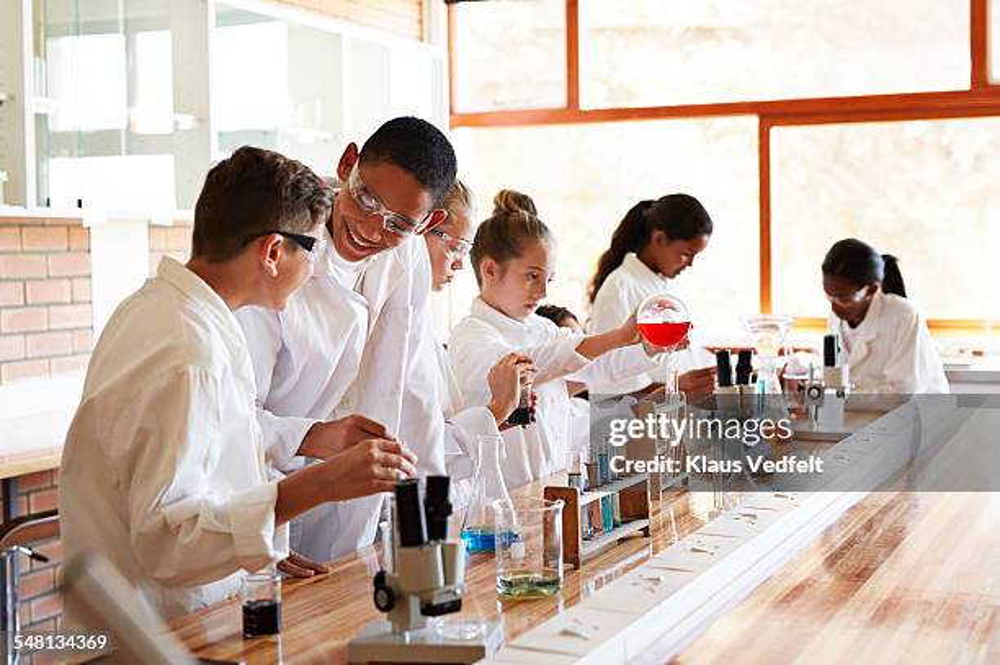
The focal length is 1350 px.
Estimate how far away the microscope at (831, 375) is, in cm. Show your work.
Edge pixels: (836, 333), (819, 428)
Physical size ~ 31.5 cm
Size in pixels = sqrt((836 - 819)**2 + (428 - 333)**2) = 97 px
Distance from the camera = focal length * physical size / size in pixels = 1350 * 31.5 / 97 = 438.4 cm
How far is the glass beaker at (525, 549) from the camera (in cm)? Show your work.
Edge pixels: (529, 498), (529, 598)
Physical size ~ 15.1 cm
Size in pixels = 598 - 498 = 100 px
Distance from the camera = focal length * physical size / size in pixels = 1350 * 15.1 / 100 = 203.8 cm
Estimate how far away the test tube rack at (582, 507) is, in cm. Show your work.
Edge pixels: (543, 497), (649, 483)
Physical size ~ 18.8 cm
Size in pixels = sqrt((649 - 543)**2 + (497 - 483)**2) = 107 px
Distance from the camera = focal length * physical size / size in pixels = 1350 * 18.8 / 107 = 237.2 cm
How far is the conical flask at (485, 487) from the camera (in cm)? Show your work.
Edge pixels: (498, 435), (478, 553)
Physical size ~ 19.8 cm
Size in pixels = sqrt((498 - 478)**2 + (553 - 435)**2) = 120 px
Distance from the camera = focal length * physical size / size in pixels = 1350 * 19.8 / 120 = 222.8 cm
